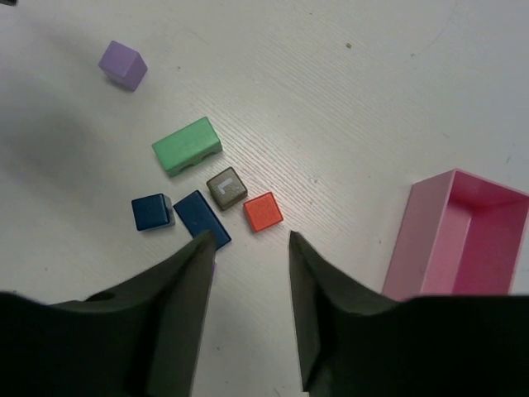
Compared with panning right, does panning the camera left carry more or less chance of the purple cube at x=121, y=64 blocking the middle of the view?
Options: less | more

more

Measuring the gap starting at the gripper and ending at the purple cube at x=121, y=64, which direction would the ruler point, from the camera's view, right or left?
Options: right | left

left

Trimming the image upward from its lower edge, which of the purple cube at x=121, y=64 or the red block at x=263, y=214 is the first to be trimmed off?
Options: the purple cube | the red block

the red block

